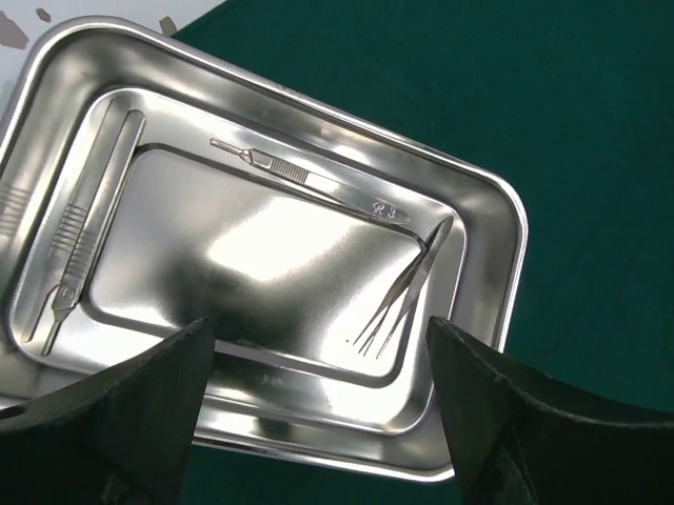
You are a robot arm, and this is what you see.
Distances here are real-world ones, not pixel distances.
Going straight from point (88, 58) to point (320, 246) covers 0.141 metres.
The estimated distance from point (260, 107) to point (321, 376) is 0.146 metres.
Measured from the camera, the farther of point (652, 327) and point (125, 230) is point (652, 327).
